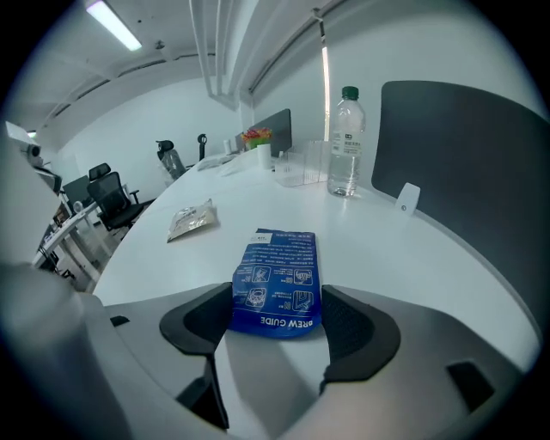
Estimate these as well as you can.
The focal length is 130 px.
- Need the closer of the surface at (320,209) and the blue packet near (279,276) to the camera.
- The blue packet near (279,276)
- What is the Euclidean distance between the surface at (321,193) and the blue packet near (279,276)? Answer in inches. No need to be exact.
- 9 in
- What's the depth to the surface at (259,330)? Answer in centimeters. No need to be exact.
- 8 cm
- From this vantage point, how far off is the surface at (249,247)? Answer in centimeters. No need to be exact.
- 15 cm
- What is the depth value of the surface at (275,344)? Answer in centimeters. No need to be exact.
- 7 cm
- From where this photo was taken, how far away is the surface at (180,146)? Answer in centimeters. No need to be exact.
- 218 cm
